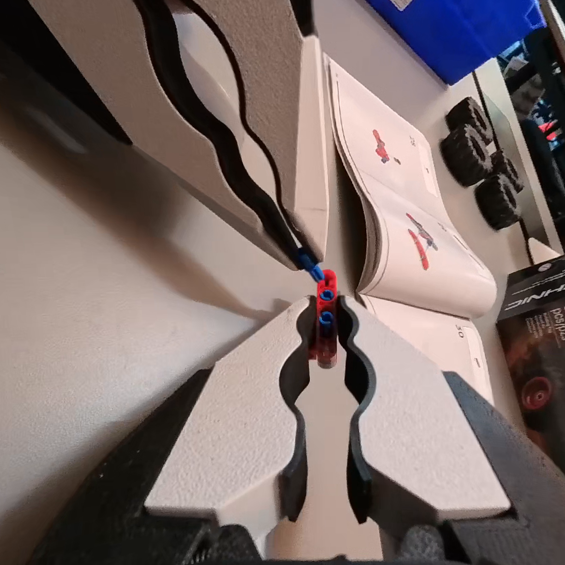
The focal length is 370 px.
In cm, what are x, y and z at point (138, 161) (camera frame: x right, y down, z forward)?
(-5.4, -4.4, 16.0)

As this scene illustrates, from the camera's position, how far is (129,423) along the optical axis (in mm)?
117

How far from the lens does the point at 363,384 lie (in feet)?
0.310

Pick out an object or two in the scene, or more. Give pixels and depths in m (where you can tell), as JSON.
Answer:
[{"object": "open instruction booklet", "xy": [412, 220]}, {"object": "red lego beam", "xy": [323, 345], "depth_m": 0.130}, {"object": "small blue pin", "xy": [309, 266], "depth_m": 0.137}, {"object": "white table", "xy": [28, 273], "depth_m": 0.121}]

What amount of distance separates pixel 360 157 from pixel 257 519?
241 millimetres

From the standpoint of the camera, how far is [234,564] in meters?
0.048

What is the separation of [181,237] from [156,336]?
4.3 cm

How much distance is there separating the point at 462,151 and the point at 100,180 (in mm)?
326

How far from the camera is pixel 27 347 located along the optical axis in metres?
0.112

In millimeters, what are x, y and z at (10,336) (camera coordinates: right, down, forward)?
(-73, 17, 111)

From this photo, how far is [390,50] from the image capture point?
1.249 feet

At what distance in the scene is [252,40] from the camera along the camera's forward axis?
104 millimetres

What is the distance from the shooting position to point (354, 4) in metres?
0.367

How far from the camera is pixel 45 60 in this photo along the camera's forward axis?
0.388ft
